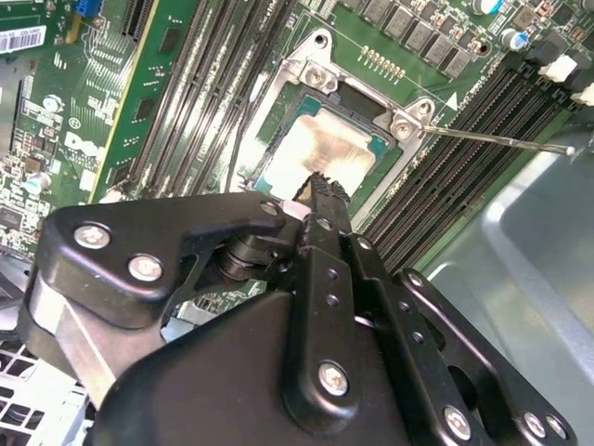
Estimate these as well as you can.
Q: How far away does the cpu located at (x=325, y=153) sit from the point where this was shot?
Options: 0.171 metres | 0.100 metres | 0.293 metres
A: 0.171 metres
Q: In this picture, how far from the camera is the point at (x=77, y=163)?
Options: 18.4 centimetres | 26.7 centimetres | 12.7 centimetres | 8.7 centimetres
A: 18.4 centimetres
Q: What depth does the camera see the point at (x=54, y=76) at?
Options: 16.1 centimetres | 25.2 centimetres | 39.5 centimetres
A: 16.1 centimetres
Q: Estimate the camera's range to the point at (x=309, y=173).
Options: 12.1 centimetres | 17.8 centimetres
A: 17.8 centimetres
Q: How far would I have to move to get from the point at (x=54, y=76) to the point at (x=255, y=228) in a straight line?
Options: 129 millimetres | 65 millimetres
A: 129 millimetres
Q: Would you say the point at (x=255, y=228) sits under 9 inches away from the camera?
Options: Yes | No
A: Yes
